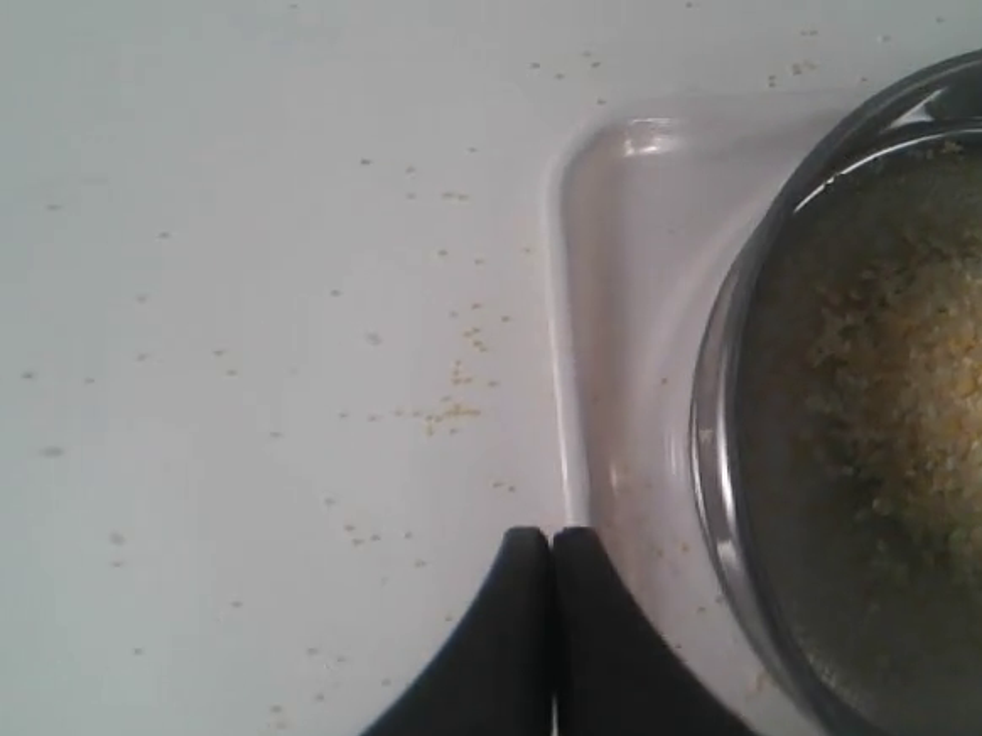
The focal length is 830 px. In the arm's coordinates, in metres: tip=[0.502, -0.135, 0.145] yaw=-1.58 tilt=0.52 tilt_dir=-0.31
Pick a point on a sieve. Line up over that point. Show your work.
Sieve: at (942, 679)
Going straight down, the gripper lands at: (471, 536)
Gap right in the picture ≈ 0.133 m
Gap up in the picture ≈ -0.039 m
Picture right, in the arm's axes = (cos(yaw), sin(yaw)) = (cos(-1.58), sin(-1.58)) = (-0.009, -1.000)
Picture up, in the arm's axes = (-sin(yaw), cos(yaw)) = (1.000, -0.009)
Move = gap right * picture right + gap up * picture up = 0.133 * (-0.009, -1.000) + (-0.039) * (1.000, -0.009) = (-0.040, -0.133) m
Target = tip + move = (0.502, -0.135) + (-0.040, -0.133) = (0.462, -0.268) m
Length of the move = sqrt((-0.040)^2 + (-0.133)^2) = 0.139 m
Lined up to begin with (within 0.02 m)? 0.139 >= 0.02, so no
